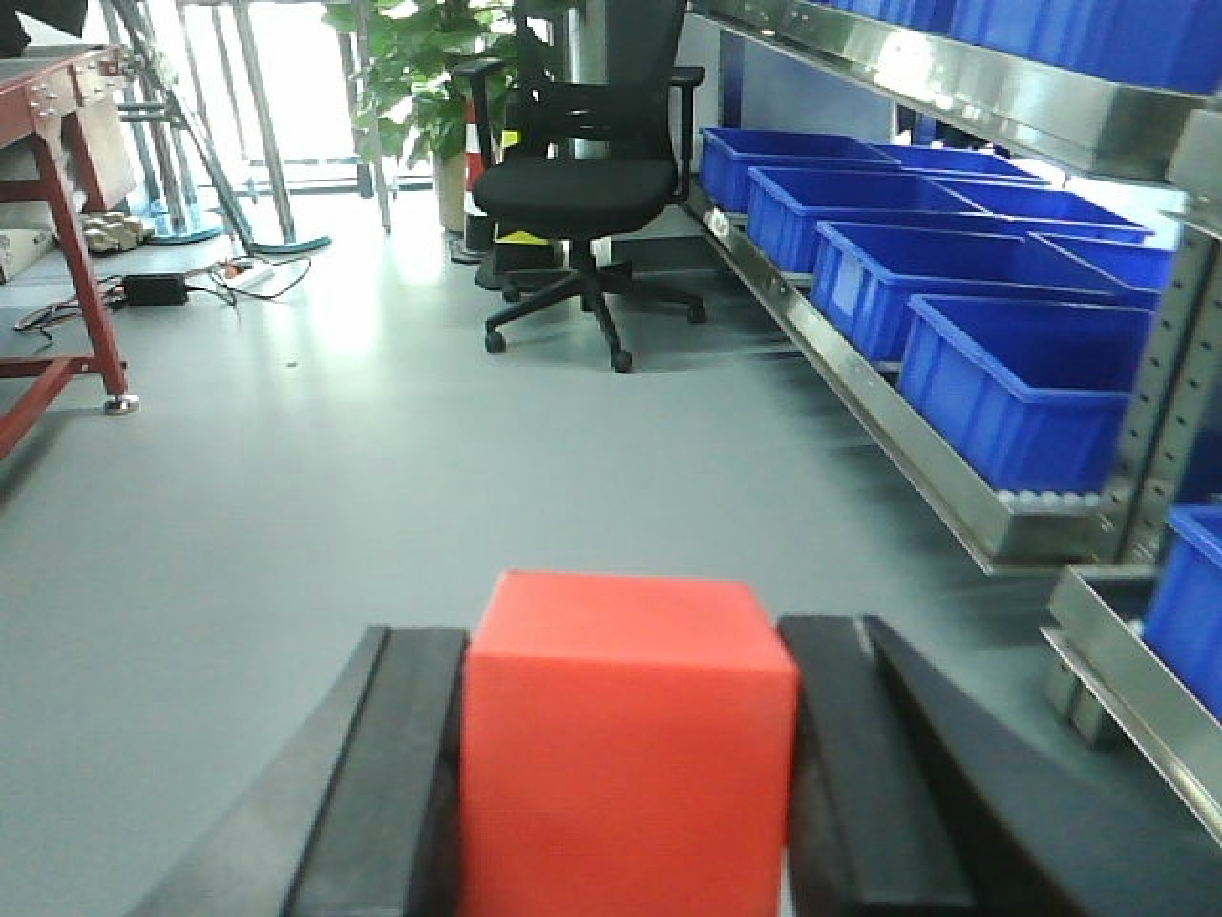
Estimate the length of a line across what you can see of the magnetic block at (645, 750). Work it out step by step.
True size ≈ 3.2 cm
Endpoints: (462, 742), (789, 757)
Size in the image = √((789 − 462)² + (757 − 742)²) = 327 px
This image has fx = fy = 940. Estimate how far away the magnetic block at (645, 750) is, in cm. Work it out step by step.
Depth = focal length × true size / size in the image = 940 × 3.2 / 327 = 9.2 cm
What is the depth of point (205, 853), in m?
0.079
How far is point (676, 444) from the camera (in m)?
2.101
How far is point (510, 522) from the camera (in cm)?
184.7
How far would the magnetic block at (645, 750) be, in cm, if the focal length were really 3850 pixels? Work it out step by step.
Depth = focal length × true size / size in the image = 3850 × 3.2 / 327 = 37.7 cm
